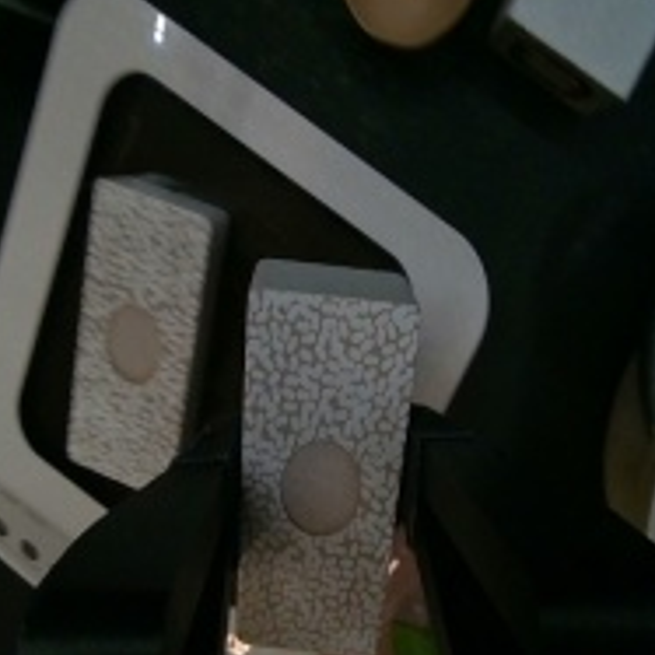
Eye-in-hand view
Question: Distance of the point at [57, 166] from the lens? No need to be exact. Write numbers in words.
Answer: One hundred ninety-three millimetres

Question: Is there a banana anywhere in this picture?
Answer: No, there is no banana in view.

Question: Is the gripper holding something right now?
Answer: Yes, a pale patterned block is between its dark jaws.

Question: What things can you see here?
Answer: I can see two pale patterned blocks each with a round spot, a white frame-like object with rounded corners, dark gripper jaws, part of a rounded tan object, and part of a pale boxy object at the top right.

